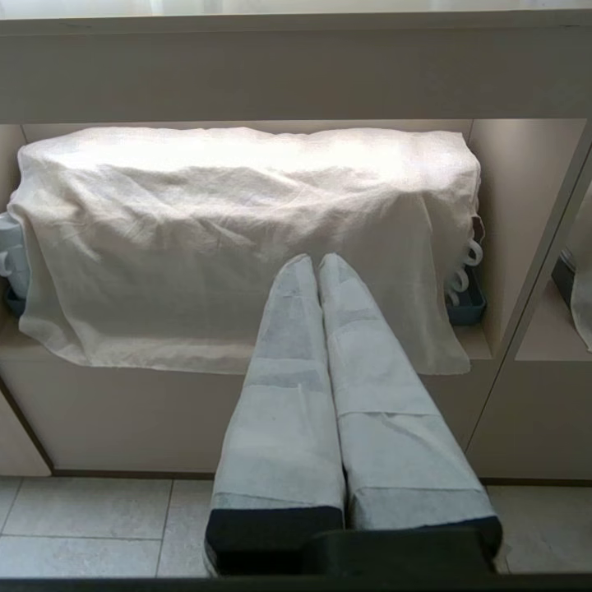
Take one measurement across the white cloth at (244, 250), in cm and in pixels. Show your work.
Real size ≈ 67.4 cm
Opposite edges: (27, 249), (465, 252)
Apparent size = √((465 − 27)² + (252 − 249)²) = 438 px
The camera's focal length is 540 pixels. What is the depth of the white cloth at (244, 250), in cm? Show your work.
Depth = focal length × real size / apparent size = 540 × 67.4 / 438 = 83.1 cm
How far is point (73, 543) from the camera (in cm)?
105.0
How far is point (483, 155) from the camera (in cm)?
85.7
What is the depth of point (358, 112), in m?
0.561
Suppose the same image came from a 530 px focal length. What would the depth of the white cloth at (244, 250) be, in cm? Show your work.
Depth = focal length × real size / apparent size = 530 × 67.4 / 438 = 81.6 cm
